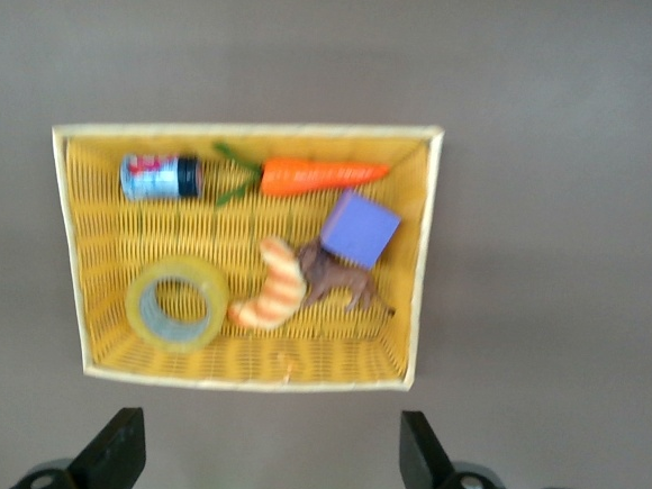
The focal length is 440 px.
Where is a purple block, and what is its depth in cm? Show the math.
Pixel: (359, 229)
Opposite edges: (331, 214), (385, 246)
Size in the image = √((385 − 331)² + (246 − 214)²) = 63 px
True size ≈ 6.7 cm
Distance = focal length × true size ÷ size in the image = 440 × 6.7 ÷ 63 = 46.8 cm
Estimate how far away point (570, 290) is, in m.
0.54
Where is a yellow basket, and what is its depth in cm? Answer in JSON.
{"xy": [328, 347], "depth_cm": 54.1}
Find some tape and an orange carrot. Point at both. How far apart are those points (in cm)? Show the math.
Tape: at (171, 334), depth ≈ 53.6 cm
Orange carrot: at (286, 175), depth ≈ 46.3 cm
Offset in the image plane ≈ 23.2 cm
Depth offset = 53.6 − 46.3 = 7.3 cm
Total distance = √(offset in the image plane² + depth offset²) = √(23.2² + 7.3²) = 24.3 cm
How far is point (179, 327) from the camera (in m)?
0.55
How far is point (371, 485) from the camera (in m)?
0.61
